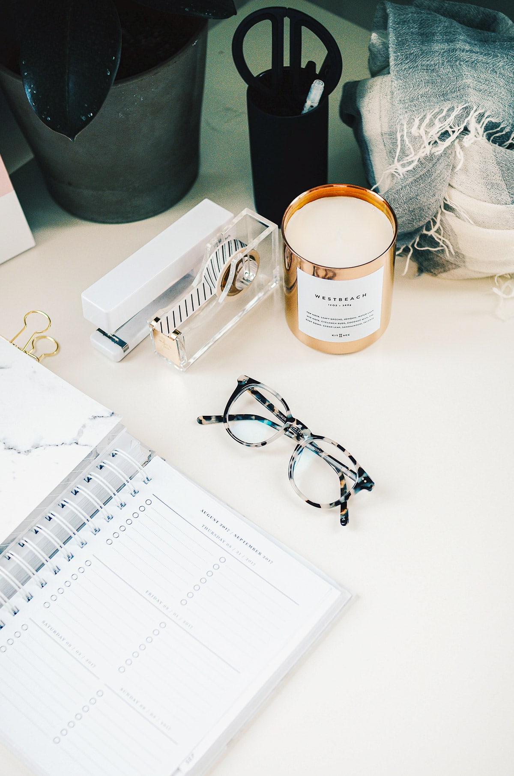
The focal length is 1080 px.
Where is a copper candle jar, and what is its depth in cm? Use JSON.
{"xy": [339, 288], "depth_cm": 81.4}
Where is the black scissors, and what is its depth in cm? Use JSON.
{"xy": [294, 70], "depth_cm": 88.9}
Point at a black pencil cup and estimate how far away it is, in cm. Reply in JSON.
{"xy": [285, 149], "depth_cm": 89.3}
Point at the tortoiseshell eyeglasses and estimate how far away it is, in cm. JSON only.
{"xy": [306, 448], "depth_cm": 83.8}
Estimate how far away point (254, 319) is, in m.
0.922
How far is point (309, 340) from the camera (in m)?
0.885
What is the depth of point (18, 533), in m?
0.776
